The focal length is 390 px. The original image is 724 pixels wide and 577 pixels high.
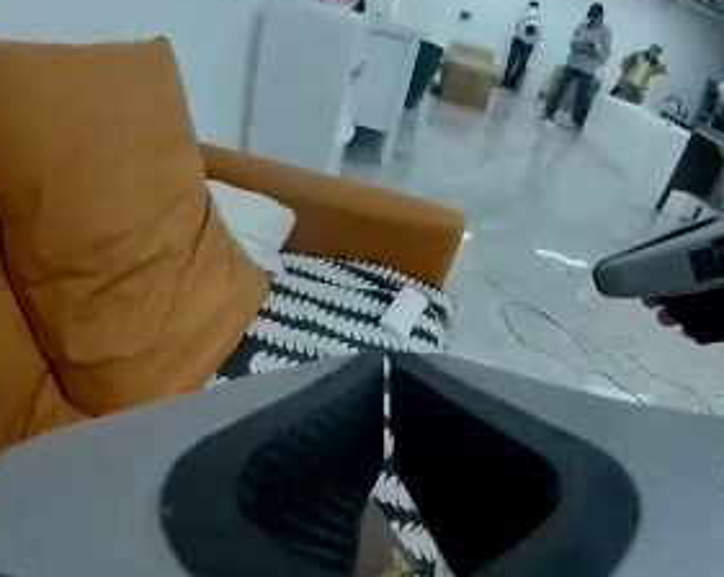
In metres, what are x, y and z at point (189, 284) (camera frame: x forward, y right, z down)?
(0.525, -0.237, 0.002)

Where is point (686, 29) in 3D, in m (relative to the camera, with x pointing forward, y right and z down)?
(3.564, 4.624, -3.265)

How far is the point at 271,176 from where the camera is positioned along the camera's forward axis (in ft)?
2.443

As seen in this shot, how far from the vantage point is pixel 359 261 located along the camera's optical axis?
81.0cm

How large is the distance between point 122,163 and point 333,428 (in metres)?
0.480

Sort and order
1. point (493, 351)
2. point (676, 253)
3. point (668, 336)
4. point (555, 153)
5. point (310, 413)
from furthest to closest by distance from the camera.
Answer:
point (555, 153), point (668, 336), point (493, 351), point (676, 253), point (310, 413)

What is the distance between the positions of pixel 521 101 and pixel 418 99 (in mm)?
2241

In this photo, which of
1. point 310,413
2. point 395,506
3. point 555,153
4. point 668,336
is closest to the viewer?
point 310,413

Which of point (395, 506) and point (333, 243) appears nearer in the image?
point (395, 506)

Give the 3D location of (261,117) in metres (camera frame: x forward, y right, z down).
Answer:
(1.084, -0.316, -0.509)

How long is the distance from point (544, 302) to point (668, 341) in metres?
0.588

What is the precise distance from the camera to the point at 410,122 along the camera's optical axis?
2.951 meters

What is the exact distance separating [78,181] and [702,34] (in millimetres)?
6863

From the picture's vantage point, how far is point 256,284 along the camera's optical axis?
67.4 cm

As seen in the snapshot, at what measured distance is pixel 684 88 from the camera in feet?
13.219

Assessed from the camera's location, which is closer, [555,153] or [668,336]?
[668,336]

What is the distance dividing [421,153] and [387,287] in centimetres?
195.4

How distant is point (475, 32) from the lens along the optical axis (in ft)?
13.841

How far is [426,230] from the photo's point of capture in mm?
751

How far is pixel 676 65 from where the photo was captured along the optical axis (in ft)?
12.763

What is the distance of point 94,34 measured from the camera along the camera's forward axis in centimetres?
44.2

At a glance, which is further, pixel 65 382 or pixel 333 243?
pixel 333 243

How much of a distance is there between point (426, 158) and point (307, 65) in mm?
1607
